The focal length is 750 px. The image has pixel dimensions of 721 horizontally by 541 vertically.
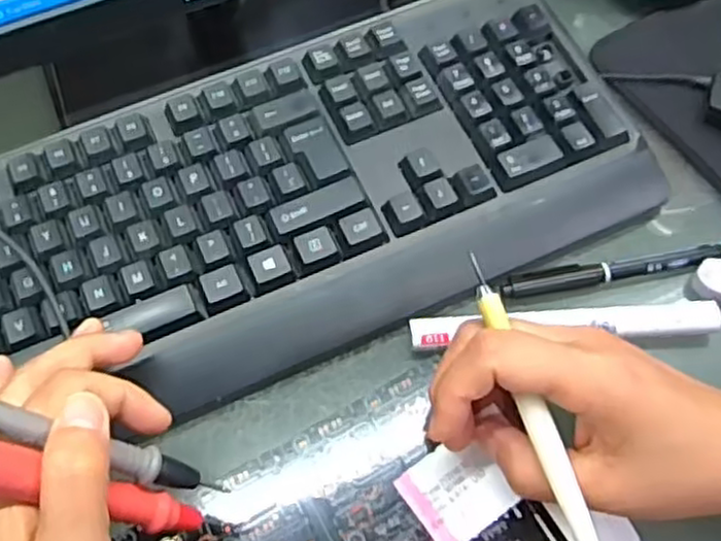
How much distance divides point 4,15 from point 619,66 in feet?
1.12

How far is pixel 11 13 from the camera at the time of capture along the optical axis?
0.35m

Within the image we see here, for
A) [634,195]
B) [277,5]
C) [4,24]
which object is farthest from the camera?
[277,5]

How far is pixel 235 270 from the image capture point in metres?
0.35

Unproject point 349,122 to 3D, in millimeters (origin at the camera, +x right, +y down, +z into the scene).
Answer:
(-7, -77, 388)

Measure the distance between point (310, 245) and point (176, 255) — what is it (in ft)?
0.21

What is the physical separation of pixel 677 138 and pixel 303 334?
9.45 inches

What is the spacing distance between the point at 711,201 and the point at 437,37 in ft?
0.56

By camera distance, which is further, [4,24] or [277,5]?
[277,5]

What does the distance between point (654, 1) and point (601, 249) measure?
18.1cm

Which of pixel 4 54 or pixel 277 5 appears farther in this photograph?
pixel 277 5

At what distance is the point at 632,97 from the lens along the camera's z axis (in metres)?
0.45

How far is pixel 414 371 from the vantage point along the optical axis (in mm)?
356

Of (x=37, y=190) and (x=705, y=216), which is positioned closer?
(x=37, y=190)

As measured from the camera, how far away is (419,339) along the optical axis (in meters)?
0.36

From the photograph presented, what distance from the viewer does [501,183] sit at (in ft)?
1.26

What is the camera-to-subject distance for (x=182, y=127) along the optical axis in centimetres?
38.2

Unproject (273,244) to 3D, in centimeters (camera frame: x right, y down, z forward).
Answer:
(-4.3, -1.3, 36.2)

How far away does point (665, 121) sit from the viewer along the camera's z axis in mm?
436

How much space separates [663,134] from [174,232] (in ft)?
0.90

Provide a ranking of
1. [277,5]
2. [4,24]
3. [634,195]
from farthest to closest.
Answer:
[277,5] → [634,195] → [4,24]

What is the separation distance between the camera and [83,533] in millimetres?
229

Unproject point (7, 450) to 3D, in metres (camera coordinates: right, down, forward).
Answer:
(-0.110, 0.056, 0.228)
